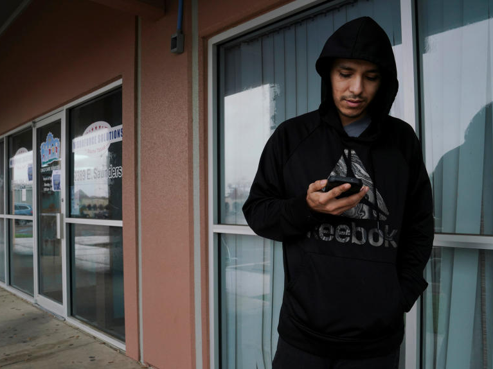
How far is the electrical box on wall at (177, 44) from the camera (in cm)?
282.6
